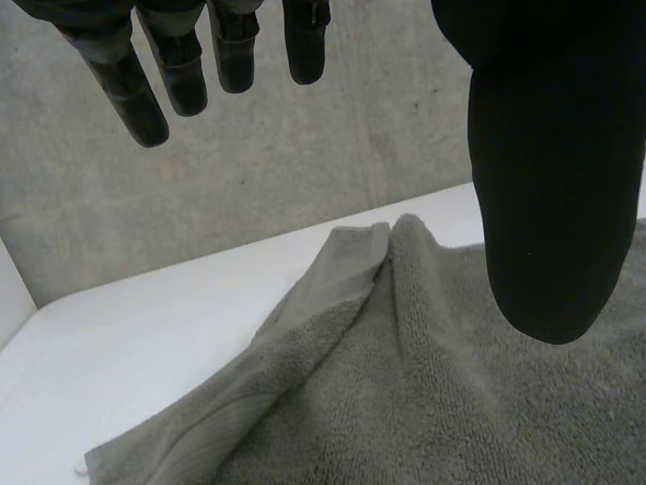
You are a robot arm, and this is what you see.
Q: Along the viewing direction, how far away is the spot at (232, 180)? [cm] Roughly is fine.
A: 68 centimetres.
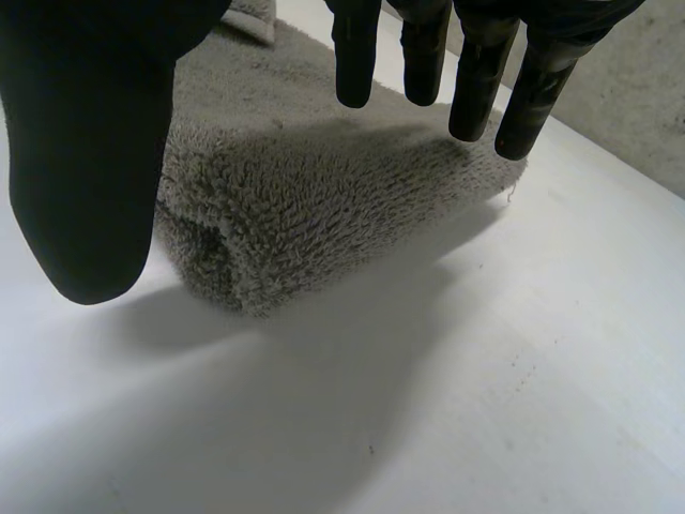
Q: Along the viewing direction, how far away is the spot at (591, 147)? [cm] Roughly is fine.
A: 58 centimetres.
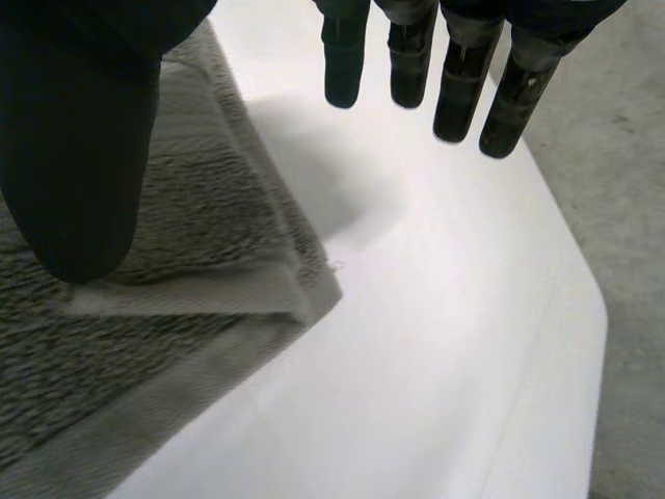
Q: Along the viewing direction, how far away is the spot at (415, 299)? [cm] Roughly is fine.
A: 26 centimetres.
